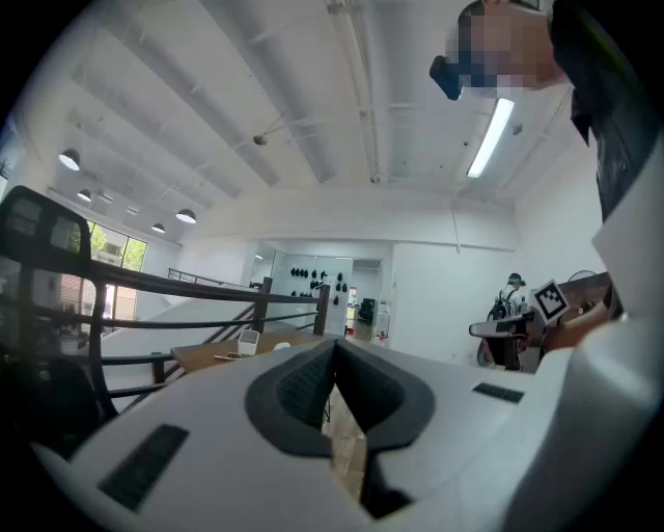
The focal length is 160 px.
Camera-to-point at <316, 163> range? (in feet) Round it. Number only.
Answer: 10
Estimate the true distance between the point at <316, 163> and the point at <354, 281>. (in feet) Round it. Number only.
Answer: 17
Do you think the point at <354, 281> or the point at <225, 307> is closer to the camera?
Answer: point at <225, 307>
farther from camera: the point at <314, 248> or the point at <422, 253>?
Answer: point at <314, 248>
